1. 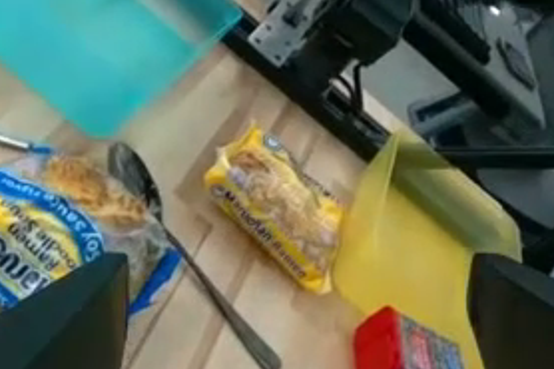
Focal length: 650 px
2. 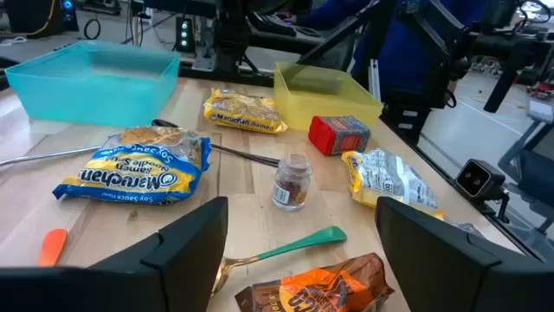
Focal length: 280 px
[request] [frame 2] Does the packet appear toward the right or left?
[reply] left
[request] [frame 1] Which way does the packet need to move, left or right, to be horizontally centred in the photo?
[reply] right
